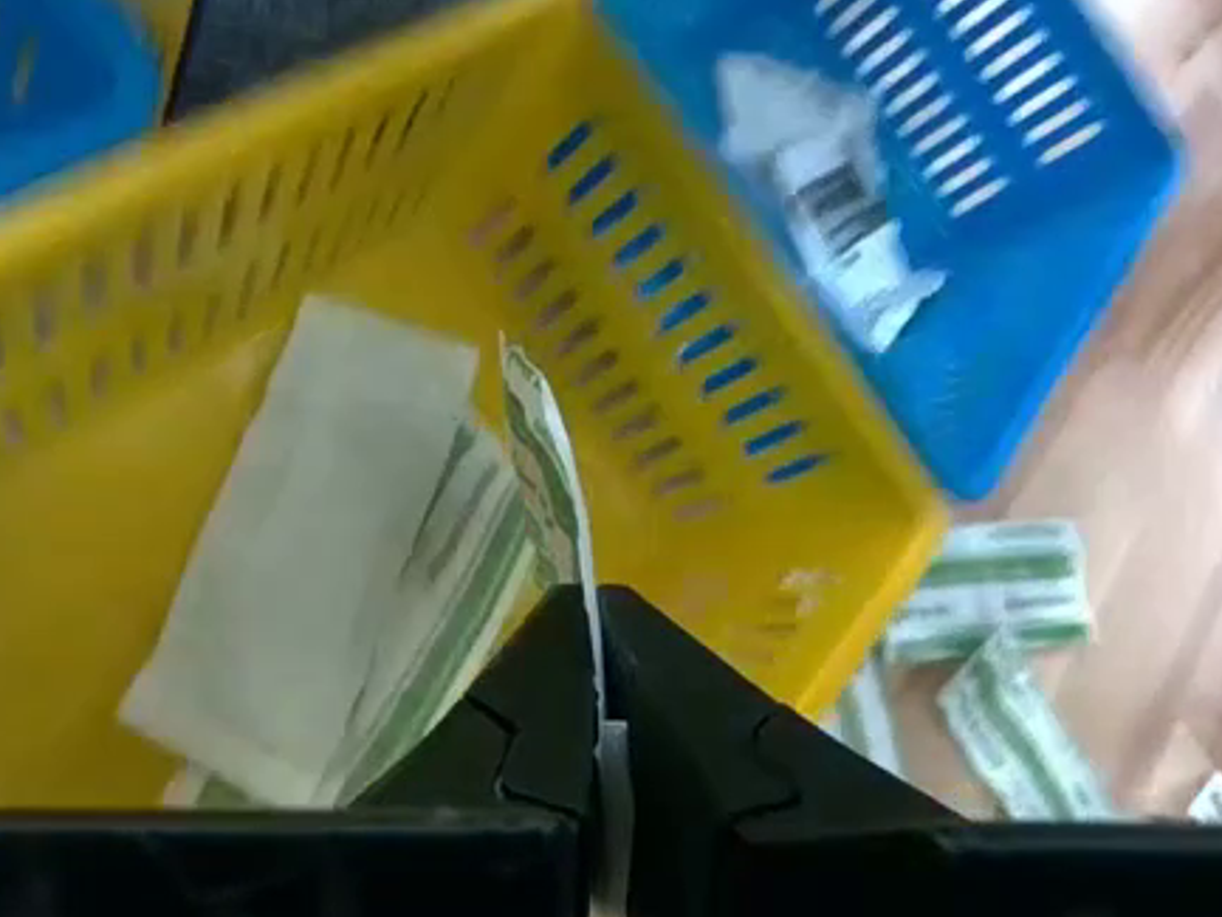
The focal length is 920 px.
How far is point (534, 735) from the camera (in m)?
0.07
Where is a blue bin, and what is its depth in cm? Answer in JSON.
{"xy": [1025, 148], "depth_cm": 24.8}
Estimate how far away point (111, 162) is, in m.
0.10
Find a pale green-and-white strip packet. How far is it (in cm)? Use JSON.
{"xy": [1006, 571], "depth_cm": 24.9}
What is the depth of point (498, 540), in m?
0.17
